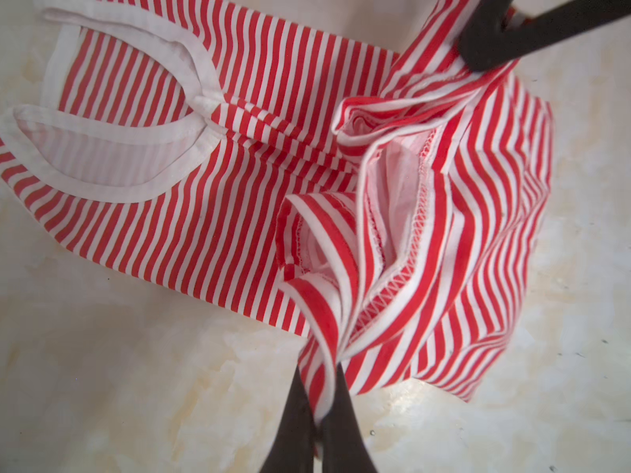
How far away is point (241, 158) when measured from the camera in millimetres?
193

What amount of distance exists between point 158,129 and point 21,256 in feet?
0.440

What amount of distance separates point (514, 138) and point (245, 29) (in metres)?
0.195

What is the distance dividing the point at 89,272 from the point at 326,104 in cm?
20.9

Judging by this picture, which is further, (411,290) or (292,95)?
(292,95)

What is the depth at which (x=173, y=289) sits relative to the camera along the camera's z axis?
19.2 cm

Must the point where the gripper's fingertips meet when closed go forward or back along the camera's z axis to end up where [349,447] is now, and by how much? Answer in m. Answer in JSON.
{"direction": "back", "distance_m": 0.036}

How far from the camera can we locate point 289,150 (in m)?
0.188

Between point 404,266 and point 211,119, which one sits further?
point 211,119

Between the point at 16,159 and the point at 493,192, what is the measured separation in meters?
0.318

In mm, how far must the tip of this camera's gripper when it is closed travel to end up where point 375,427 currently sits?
128

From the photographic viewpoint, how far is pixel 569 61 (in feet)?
0.631

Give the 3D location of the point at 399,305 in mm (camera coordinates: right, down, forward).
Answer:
(27, 21, 86)

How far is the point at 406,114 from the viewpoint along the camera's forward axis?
0.117 meters

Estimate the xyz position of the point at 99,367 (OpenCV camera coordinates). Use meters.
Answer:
(-0.156, 0.089, 0.191)

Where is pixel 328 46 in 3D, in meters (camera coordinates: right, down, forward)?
(0.009, -0.133, 0.194)

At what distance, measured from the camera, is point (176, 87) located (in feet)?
0.639

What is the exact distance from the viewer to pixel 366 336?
8.2 cm

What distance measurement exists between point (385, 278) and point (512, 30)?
10.3 cm

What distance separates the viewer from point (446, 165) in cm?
12.1

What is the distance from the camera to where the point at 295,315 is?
18.9cm

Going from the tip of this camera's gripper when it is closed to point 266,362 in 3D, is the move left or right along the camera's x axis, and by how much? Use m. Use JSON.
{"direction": "left", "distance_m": 0.033}

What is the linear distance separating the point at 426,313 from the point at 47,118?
0.934 ft

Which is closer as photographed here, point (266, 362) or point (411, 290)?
point (411, 290)

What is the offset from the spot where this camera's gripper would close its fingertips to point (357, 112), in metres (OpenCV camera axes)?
(0.020, -0.099, 0.020)
